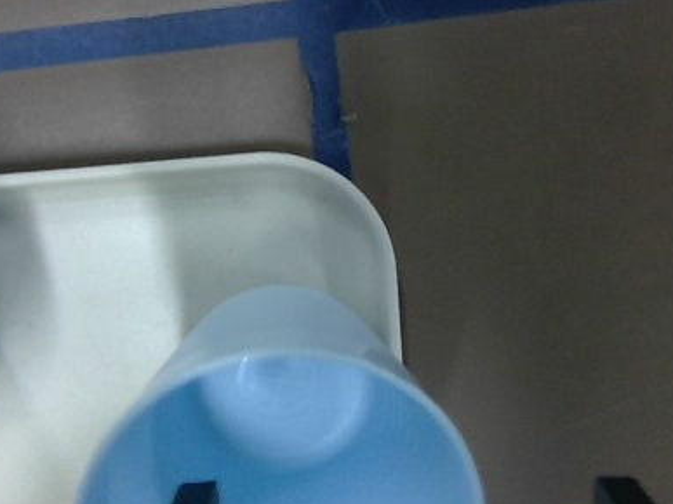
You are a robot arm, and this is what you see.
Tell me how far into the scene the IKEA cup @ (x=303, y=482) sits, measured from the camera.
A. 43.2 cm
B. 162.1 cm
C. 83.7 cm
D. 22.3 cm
D. 22.3 cm
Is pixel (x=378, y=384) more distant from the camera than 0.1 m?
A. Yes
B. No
A. Yes
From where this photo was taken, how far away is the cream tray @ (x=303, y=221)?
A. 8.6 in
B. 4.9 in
A. 8.6 in
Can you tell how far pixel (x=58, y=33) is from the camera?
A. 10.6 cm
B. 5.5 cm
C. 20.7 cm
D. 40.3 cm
C. 20.7 cm
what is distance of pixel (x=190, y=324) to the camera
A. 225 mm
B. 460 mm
A. 225 mm
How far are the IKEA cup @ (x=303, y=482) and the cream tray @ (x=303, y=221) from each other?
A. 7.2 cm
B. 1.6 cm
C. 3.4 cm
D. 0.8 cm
A. 7.2 cm
